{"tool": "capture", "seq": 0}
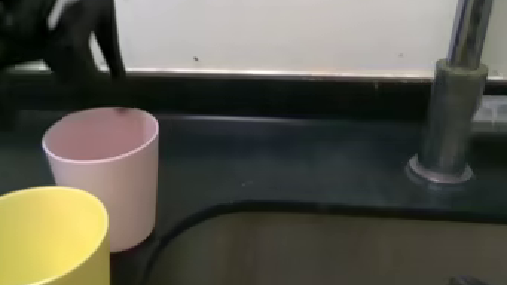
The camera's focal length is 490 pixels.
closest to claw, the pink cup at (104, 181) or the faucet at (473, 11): pink cup
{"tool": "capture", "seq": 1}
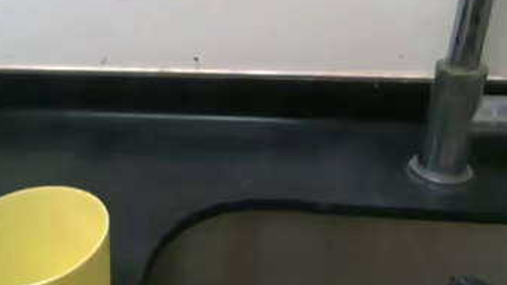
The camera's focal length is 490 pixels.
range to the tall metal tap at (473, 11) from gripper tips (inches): 12.9
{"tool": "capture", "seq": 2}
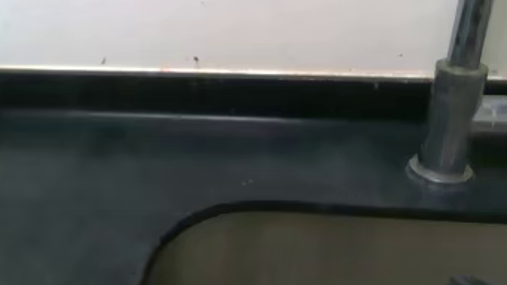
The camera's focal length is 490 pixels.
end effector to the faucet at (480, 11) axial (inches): 10.5
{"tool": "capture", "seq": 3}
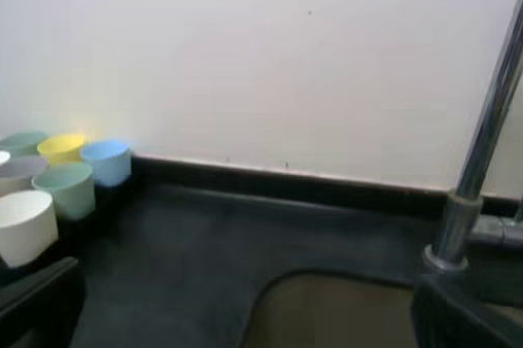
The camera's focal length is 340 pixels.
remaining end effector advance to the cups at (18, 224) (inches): 8.5
